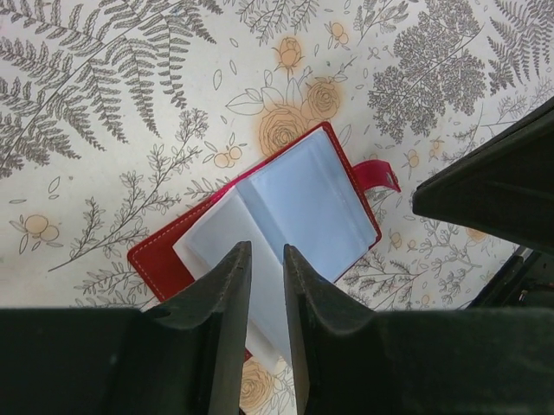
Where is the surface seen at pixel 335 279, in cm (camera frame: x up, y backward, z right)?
(-4.9, -24.2, 4.6)

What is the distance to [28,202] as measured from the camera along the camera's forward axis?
0.171m

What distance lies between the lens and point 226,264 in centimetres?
11.4

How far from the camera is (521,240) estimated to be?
0.144 metres

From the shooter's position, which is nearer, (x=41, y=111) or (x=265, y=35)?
(x=41, y=111)

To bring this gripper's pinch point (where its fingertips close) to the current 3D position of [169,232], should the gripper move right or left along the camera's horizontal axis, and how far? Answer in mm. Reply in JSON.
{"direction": "left", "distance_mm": 57}

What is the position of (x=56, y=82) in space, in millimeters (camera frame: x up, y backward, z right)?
(66, -172, -110)

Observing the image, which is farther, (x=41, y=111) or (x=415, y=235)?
(x=415, y=235)

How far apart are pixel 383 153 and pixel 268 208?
11.3cm

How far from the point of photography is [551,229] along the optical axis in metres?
0.136

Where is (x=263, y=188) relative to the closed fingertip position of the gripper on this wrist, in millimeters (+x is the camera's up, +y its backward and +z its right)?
(32, -65, -3)

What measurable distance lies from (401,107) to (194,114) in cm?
16.9

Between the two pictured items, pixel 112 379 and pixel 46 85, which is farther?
pixel 46 85

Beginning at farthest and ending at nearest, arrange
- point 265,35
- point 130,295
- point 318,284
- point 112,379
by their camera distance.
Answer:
point 265,35 → point 130,295 → point 318,284 → point 112,379

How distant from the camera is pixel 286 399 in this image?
0.245 m

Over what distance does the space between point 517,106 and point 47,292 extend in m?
0.428

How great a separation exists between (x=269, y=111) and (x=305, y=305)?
0.168 m

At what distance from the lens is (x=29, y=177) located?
0.558 ft

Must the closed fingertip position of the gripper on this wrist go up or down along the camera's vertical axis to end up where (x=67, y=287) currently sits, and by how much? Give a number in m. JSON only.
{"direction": "down", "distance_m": 0.023}

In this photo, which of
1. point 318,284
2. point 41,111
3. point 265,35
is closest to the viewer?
point 318,284

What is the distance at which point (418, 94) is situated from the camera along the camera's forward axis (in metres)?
0.280

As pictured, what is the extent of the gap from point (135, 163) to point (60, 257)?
0.208 ft

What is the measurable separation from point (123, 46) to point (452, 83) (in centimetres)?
26.7

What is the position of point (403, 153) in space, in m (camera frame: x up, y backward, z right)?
(0.047, -0.277, 0.109)

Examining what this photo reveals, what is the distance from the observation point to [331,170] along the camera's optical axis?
23.7 centimetres

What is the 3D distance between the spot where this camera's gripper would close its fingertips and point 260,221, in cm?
7.0

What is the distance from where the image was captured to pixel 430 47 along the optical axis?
0.926 feet
